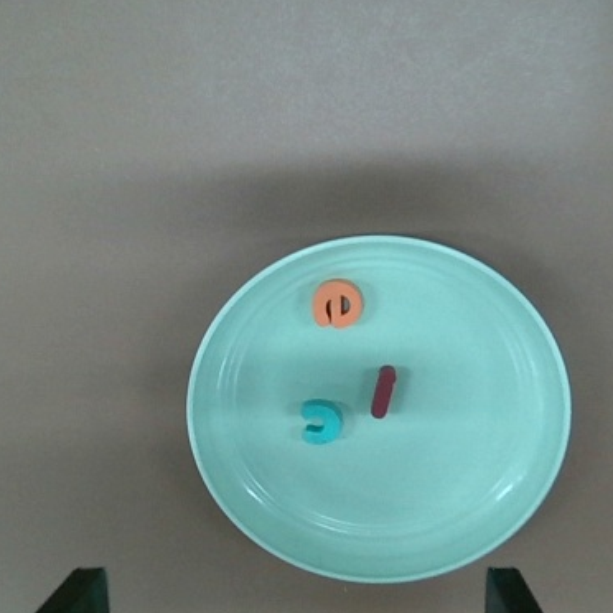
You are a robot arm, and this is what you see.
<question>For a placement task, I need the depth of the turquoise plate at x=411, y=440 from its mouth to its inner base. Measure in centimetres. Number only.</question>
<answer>2.2</answer>
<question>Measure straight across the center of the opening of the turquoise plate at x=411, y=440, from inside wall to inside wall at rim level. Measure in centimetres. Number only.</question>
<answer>18.8</answer>
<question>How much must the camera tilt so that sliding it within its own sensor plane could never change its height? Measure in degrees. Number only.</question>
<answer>16</answer>
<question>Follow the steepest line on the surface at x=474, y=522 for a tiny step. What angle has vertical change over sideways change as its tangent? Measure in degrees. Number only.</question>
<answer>36</answer>
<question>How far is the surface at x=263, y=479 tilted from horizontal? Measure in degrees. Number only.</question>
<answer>26</answer>
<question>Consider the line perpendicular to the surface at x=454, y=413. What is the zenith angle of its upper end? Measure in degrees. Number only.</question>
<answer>2</answer>
